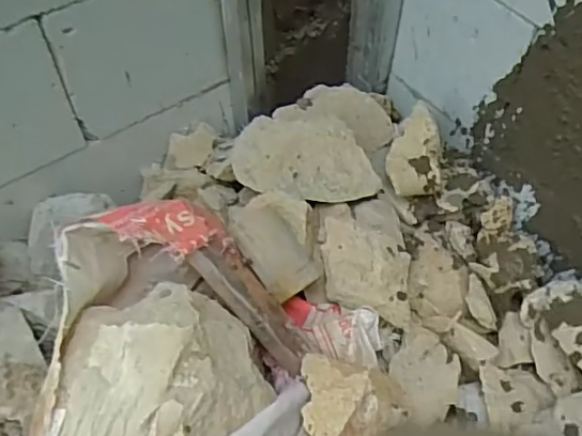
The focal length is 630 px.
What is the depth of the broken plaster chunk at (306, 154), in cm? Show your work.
Edges: (230, 163), (371, 163)
Actual size ~ 18.6 cm
Size in pixels = 371 - 230 = 141 px
Depth = focal length * actual size / size in pixels = 630 * 18.6 / 141 = 83.1 cm
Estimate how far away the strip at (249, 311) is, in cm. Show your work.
Edges: (191, 252), (299, 374)
Actual size ~ 19.1 cm
Size in pixels = sqrt((299 - 191)**2 + (374 - 252)**2) = 163 px
Depth = focal length * actual size / size in pixels = 630 * 19.1 / 163 = 73.8 cm
